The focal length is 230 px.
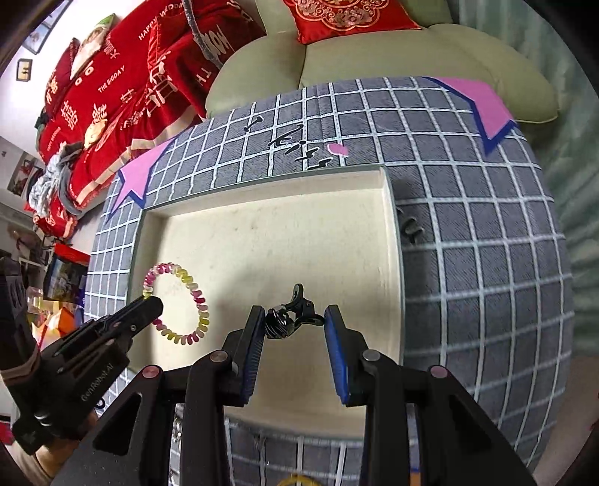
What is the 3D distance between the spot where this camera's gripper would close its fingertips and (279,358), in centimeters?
7.6

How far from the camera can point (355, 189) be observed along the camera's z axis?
19.9 centimetres

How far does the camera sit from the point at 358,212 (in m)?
0.20

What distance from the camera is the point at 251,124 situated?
274 mm

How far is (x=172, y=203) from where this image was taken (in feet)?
0.79

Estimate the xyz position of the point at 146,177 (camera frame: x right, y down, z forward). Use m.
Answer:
(-0.266, -0.142, 0.338)

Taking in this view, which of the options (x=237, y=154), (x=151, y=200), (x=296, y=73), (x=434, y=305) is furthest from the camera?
(x=296, y=73)

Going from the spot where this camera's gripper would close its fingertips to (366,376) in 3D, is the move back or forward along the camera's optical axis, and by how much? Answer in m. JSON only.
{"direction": "back", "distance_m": 0.061}

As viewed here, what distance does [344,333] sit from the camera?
9.0 centimetres

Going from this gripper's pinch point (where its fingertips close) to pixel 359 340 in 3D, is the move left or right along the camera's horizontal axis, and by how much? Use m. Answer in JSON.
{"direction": "right", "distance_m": 0.026}

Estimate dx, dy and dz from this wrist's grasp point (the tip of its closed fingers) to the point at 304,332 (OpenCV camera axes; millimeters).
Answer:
(8, 27, 54)

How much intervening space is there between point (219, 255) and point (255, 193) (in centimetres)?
7.3

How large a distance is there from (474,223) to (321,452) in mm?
249

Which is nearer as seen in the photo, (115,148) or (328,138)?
(328,138)

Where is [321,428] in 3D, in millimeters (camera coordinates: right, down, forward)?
(21, 130, 137)

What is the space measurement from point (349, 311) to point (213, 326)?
0.13 metres

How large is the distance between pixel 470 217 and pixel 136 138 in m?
1.10

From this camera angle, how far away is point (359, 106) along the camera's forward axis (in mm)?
227

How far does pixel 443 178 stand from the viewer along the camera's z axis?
0.18 m

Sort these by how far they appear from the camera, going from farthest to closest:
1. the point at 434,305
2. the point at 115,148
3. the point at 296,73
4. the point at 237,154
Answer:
the point at 115,148, the point at 296,73, the point at 237,154, the point at 434,305

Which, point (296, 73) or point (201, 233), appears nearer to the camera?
point (201, 233)

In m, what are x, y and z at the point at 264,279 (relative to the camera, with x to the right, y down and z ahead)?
(-0.026, 0.022, 0.206)

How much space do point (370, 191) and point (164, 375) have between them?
20.2cm

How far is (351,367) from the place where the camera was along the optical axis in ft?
0.23

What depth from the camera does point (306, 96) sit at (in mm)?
258

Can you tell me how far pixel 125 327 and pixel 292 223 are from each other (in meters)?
0.17

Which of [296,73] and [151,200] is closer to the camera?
[151,200]
